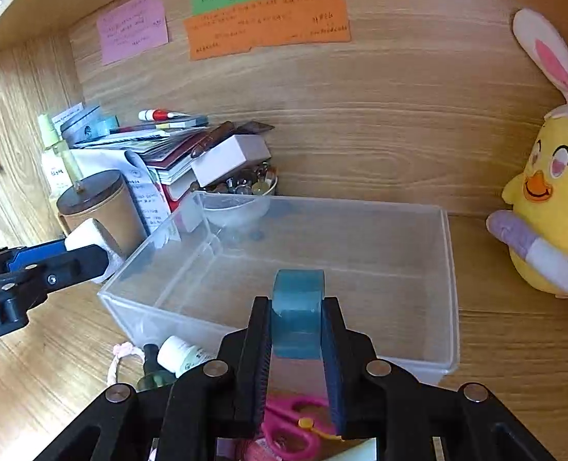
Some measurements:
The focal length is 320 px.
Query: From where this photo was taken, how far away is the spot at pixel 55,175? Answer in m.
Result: About 0.332 metres.
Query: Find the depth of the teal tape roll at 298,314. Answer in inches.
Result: About 4.4 inches.
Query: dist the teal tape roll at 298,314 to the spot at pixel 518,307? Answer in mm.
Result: About 251 millimetres.
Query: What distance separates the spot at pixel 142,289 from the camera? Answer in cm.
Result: About 27.0 centimetres.
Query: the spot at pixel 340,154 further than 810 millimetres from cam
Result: No.
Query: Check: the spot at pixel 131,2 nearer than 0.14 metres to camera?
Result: No.
